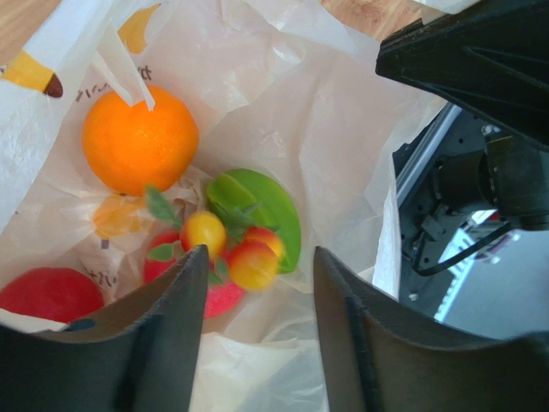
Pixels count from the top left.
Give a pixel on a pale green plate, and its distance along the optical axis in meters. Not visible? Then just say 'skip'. skip
